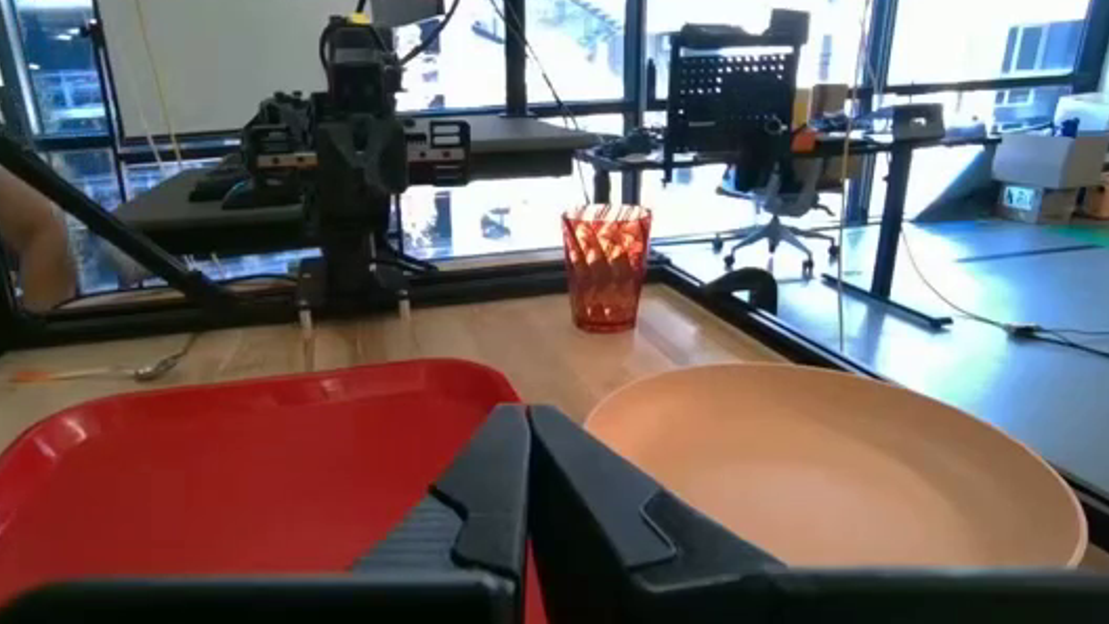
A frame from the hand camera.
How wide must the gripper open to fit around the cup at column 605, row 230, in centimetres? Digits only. 7.5
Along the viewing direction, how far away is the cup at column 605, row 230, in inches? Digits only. 25.5
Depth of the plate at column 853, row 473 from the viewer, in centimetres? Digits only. 43.0
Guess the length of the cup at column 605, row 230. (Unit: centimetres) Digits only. 12.5
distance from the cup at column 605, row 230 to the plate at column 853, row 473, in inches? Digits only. 12.0
